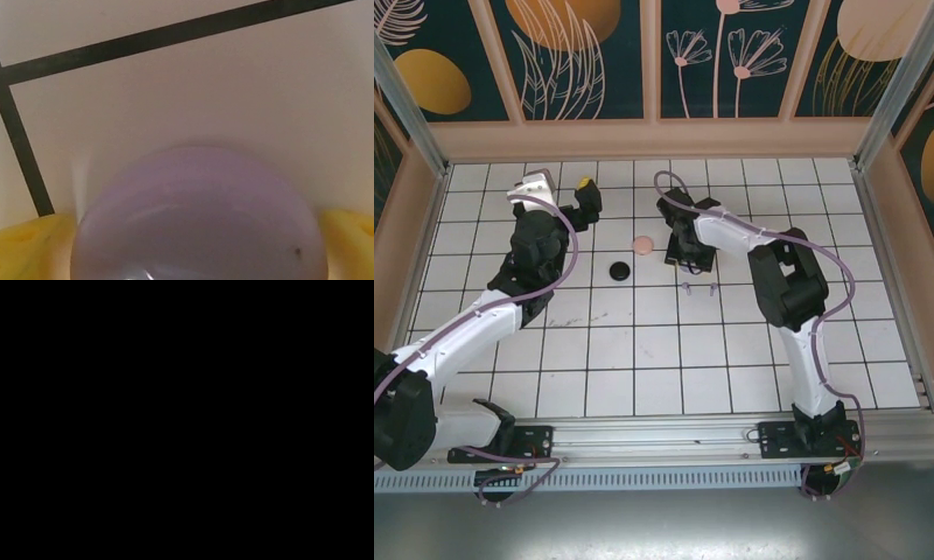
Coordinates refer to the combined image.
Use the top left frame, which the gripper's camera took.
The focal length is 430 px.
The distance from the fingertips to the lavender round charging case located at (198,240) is 1.8 cm.
